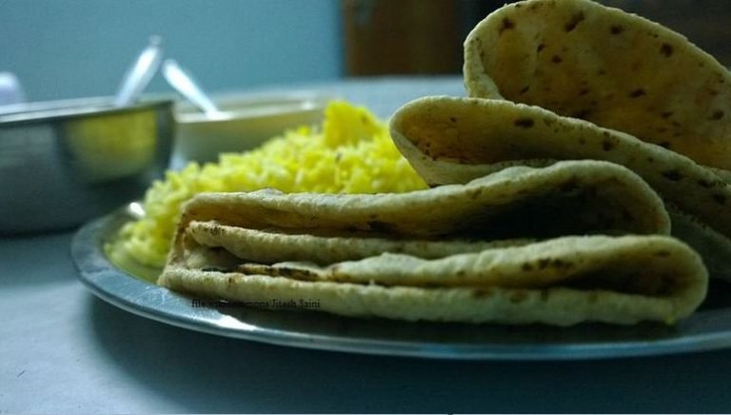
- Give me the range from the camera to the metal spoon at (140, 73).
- Around 0.665 metres.
